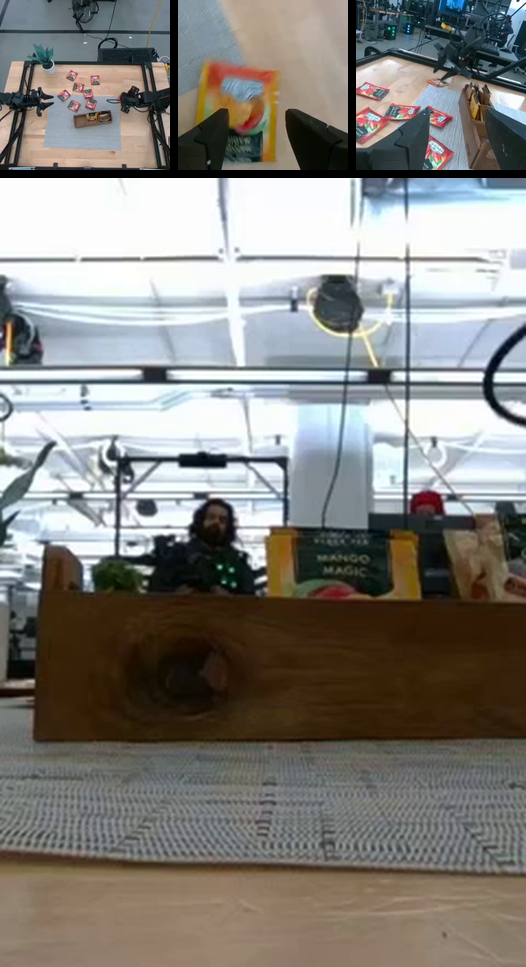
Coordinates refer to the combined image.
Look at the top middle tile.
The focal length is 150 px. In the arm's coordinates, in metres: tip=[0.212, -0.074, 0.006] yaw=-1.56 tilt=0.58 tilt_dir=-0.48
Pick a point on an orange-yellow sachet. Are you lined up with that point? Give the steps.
Orange-yellow sachet: at (239, 111)
Going straight down, the gripper lands at: (251, 111)
Error right in the image ≈ -0.010 m
Error up in the image ≈ 0.000 m
Image right, in the arm's axes = (cos(yaw), sin(yaw)) = (cos(-1.56), sin(-1.56)) = (0.011, -1.000)
Image up, in the arm's axes = (-sin(yaw), cos(yaw)) = (1.000, 0.011)
Move = error right · image right + error up · image up = -0.010 · (0.011, -1.000) + 0.000 · (1.000, 0.011) = (0.000, 0.010) m
New position = tip + move = (0.212, -0.074) + (0.000, 0.010) = (0.212, -0.064) m
Distance to move = √(0.000² + 0.010²) = 0.010 m
Lined up (within 0.02 m)? 0.010 < 0.02, so yes
